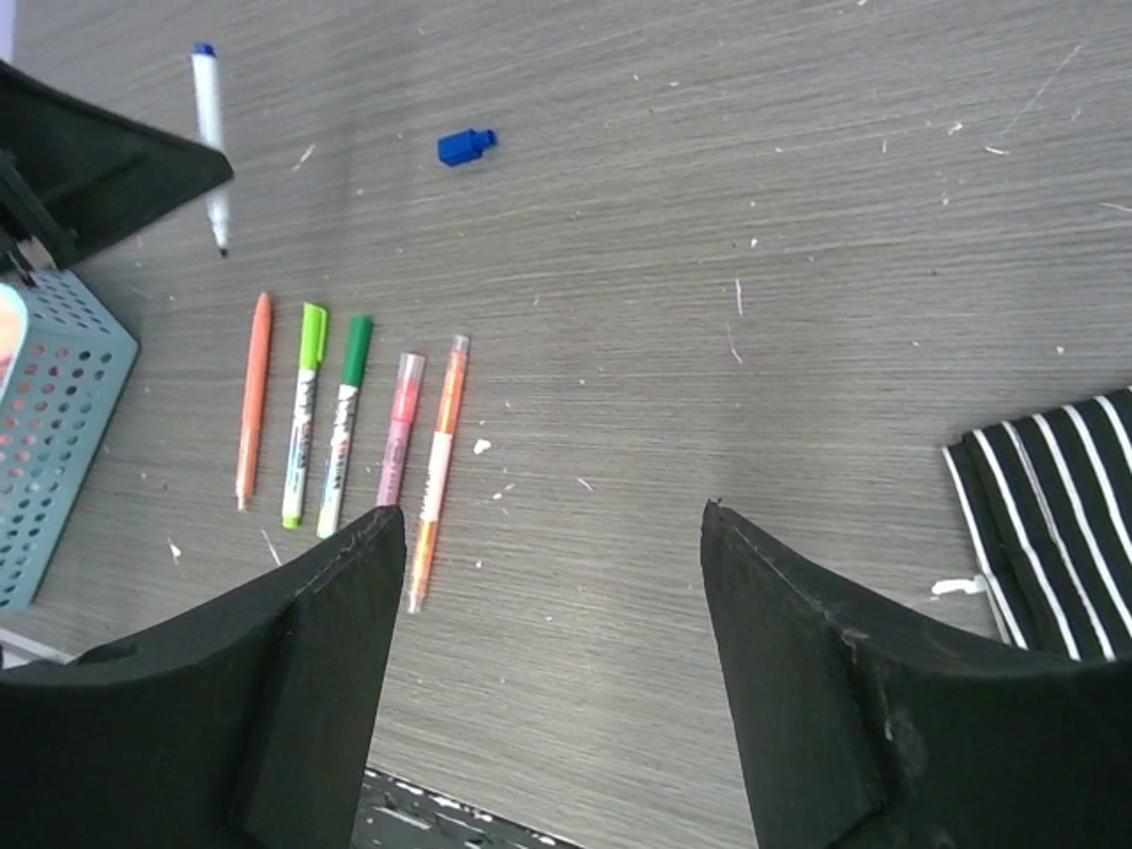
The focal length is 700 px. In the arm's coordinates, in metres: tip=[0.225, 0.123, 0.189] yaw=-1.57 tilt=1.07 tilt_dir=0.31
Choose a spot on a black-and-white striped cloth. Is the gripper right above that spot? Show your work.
Black-and-white striped cloth: pixel (1044, 481)
Going straight down, the gripper lands at: (748, 513)
Gap right in the image ≈ 0.107 m
Gap up in the image ≈ 0.011 m
Image right, in the arm's axes = (cos(yaw), sin(yaw)) = (cos(-1.57), sin(-1.57)) = (0.001, -1.000)
Image up, in the arm's axes = (-sin(yaw), cos(yaw)) = (1.000, 0.001)
Move = gap right * image right + gap up * image up = 0.107 * (0.001, -1.000) + 0.011 * (1.000, 0.001) = (0.011, -0.107) m
New position = tip + move = (0.225, 0.123) + (0.011, -0.107) = (0.236, 0.016) m
Length of the move = sqrt(0.011^2 + (-0.107)^2) = 0.108 m
Lined up (within 0.02 m)? 0.108 >= 0.02, so no
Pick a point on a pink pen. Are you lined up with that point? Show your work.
Pink pen: pixel (411, 372)
Going straight down, the gripper lands at: (748, 513)
Gap right in the image ≈ -0.183 m
Gap up in the image ≈ 0.078 m
Image right, in the arm's axes = (cos(yaw), sin(yaw)) = (cos(-1.57), sin(-1.57)) = (0.001, -1.000)
Image up, in the arm's axes = (-sin(yaw), cos(yaw)) = (1.000, 0.001)
Move = gap right * image right + gap up * image up = -0.183 * (0.001, -1.000) + 0.078 * (1.000, 0.001) = (0.078, 0.183) m
New position = tip + move = (0.225, 0.123) + (0.078, 0.183) = (0.303, 0.306) m
Length of the move = sqrt(0.078^2 + 0.183^2) = 0.199 m
Lined up (within 0.02 m)? 0.199 >= 0.02, so no
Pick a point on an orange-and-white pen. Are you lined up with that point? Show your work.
Orange-and-white pen: pixel (457, 361)
Going straight down, the gripper lands at: (748, 513)
Gap right in the image ≈ -0.153 m
Gap up in the image ≈ 0.082 m
Image right, in the arm's axes = (cos(yaw), sin(yaw)) = (cos(-1.57), sin(-1.57)) = (0.001, -1.000)
Image up, in the arm's axes = (-sin(yaw), cos(yaw)) = (1.000, 0.001)
Move = gap right * image right + gap up * image up = -0.153 * (0.001, -1.000) + 0.082 * (1.000, 0.001) = (0.082, 0.153) m
New position = tip + move = (0.225, 0.123) + (0.082, 0.153) = (0.307, 0.276) m
Length of the move = sqrt(0.082^2 + 0.153^2) = 0.174 m
Lined up (within 0.02 m)? 0.174 >= 0.02, so no
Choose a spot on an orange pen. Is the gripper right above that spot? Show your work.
Orange pen: pixel (260, 326)
Going straight down, the gripper lands at: (748, 513)
Gap right in the image ≈ -0.310 m
Gap up in the image ≈ 0.121 m
Image right, in the arm's axes = (cos(yaw), sin(yaw)) = (cos(-1.57), sin(-1.57)) = (0.001, -1.000)
Image up, in the arm's axes = (-sin(yaw), cos(yaw)) = (1.000, 0.001)
Move = gap right * image right + gap up * image up = -0.310 * (0.001, -1.000) + 0.121 * (1.000, 0.001) = (0.121, 0.310) m
New position = tip + move = (0.225, 0.123) + (0.121, 0.310) = (0.346, 0.433) m
Length of the move = sqrt(0.121^2 + 0.310^2) = 0.333 m
Lined up (within 0.02 m)? 0.333 >= 0.02, so no
